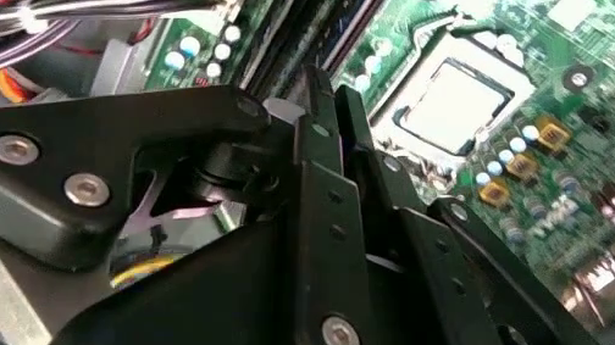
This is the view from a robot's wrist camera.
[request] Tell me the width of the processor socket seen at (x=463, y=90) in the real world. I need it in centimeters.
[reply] roughly 5.6 centimetres
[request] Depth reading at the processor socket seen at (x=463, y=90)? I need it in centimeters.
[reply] roughly 19.9 centimetres
